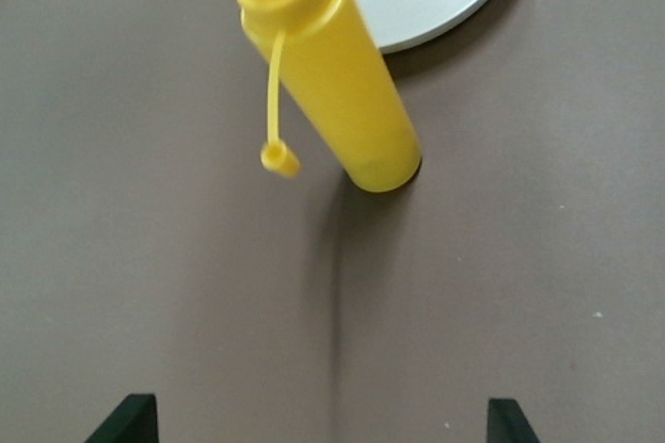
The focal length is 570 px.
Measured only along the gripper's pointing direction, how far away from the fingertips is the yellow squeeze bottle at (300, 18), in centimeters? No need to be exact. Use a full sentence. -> Ignoring sideways offset, the yellow squeeze bottle at (300, 18) is ahead of the fingertips along the approach axis by 6 centimeters.
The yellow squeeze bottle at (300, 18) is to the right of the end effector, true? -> No.
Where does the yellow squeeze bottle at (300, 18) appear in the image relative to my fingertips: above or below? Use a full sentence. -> The yellow squeeze bottle at (300, 18) appears above the fingertips in the image.
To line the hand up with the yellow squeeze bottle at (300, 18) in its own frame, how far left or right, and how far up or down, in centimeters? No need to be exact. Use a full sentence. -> Move the gripper 1 centimeter to the left and 12 centimeters up.
